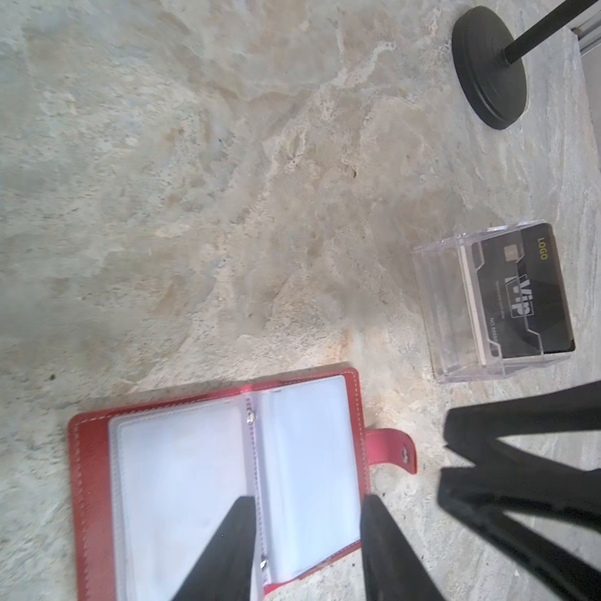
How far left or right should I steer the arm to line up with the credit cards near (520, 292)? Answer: 16.6 cm right
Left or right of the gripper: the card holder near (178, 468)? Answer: left
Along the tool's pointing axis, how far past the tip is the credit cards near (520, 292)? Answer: approx. 17.6 cm
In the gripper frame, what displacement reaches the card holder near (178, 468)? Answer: 6.2 cm left, 4.5 cm down, 5.3 cm forward
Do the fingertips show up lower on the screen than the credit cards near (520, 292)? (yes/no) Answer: yes
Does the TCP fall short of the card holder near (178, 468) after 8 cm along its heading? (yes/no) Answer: no
